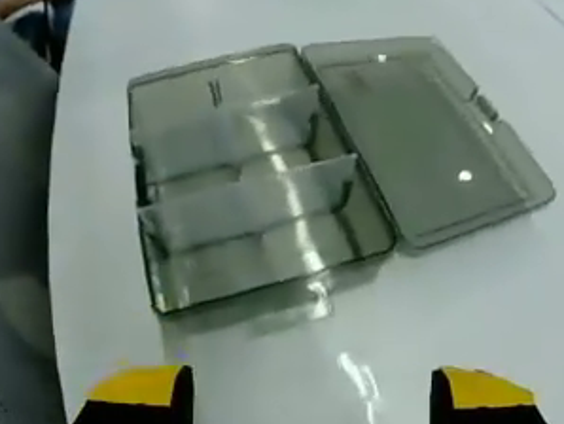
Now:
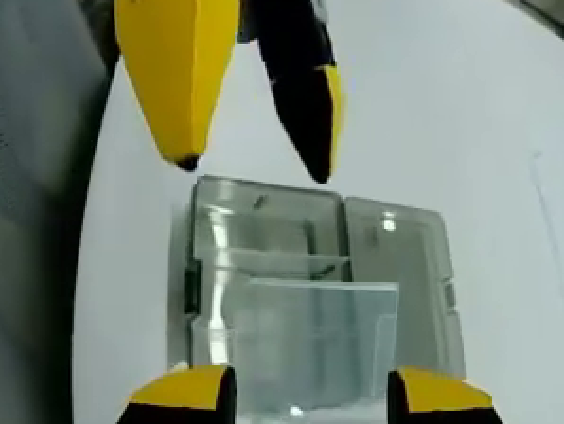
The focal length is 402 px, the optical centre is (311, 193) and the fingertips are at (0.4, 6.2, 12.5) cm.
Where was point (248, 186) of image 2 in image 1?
[188, 74]
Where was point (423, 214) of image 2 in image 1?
[408, 42]
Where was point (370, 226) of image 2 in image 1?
[348, 71]
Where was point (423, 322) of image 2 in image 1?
[463, 145]
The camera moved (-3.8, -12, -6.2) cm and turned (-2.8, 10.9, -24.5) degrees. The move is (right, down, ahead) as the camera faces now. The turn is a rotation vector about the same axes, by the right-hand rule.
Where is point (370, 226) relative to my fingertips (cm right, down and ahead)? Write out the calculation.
Match in image 1: (348, 71)
Lens distortion: small
Without the rotation = (348, 71) rotated by (2.8, -10.9, 24.5) degrees = (325, 62)
Disparity in y = 62 - 226 = -164 px
Pixels from centre = 62 - 193 = -131 px
Depth = (focal length × move down - pixels from centre × move ahead) / disparity = (402 × (-12) - (-131) × (-6.2)) / (-164) = (-4824 - 812.2) / (-164) = -5636.2 / (-164) = 34.4 cm
Right of the camera = (x - centre x) × depth / focal length = (370 - 311) × 34.4 / 402 = 5.0 cm
Down from the camera = (y - centre y) × depth / focal length = (226 - 193) × 34.4 / 402 = 2.8 cm
Offset = (right, down, depth) - fingertips = (5.0, 2.8, 34.4) - (0.4, 6.2, 12.5) = (4.6, -3.4, 21.9) cm
Would closing now pinch that exact spot? no
